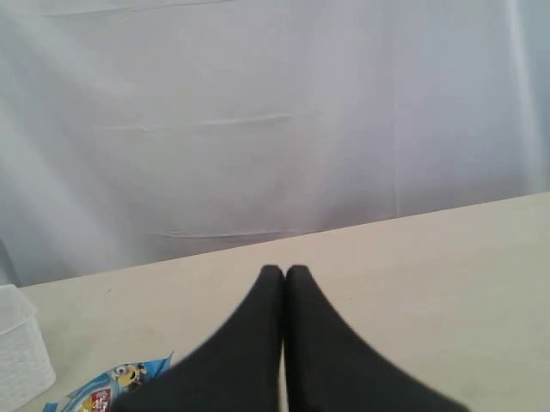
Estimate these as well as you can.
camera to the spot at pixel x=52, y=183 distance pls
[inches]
Approx. 36.7 in
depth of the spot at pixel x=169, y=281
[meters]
Approx. 0.665 m
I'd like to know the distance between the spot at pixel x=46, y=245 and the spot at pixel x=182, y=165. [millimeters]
Approx. 381 mm
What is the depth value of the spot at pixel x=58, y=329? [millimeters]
Approx. 605 mm
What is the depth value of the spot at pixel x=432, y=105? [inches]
Approx. 32.7 in
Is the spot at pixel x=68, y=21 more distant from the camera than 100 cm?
No
